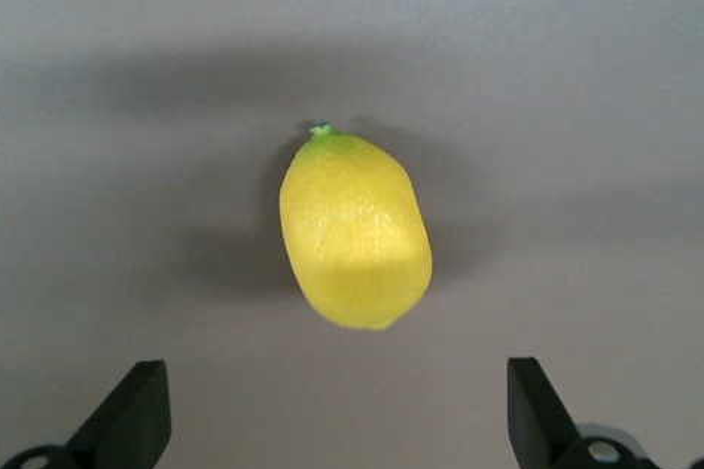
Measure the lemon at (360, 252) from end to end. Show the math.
Physical size ≈ 9.4 cm
Edges: (318, 125), (385, 327)
Apparent size = √((385 − 318)² + (327 − 125)²) = 213 px
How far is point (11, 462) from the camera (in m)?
0.103
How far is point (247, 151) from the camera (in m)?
0.276
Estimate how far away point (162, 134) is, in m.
0.273
